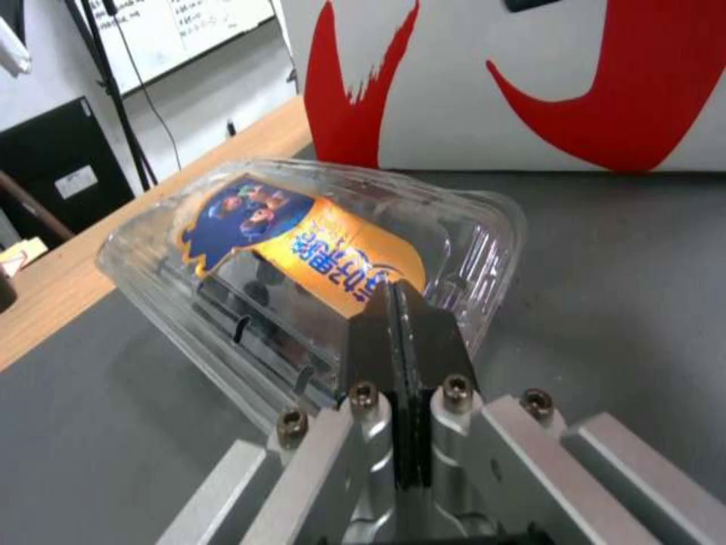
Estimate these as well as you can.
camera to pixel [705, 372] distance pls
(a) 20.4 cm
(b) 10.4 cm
b
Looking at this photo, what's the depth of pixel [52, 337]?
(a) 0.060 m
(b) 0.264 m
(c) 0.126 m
b
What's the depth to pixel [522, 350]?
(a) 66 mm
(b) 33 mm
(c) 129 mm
c
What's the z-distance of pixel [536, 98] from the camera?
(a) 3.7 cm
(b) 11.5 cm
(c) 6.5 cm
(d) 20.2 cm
d
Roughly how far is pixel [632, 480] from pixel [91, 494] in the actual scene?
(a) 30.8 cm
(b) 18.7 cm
b
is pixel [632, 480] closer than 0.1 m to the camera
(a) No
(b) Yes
b
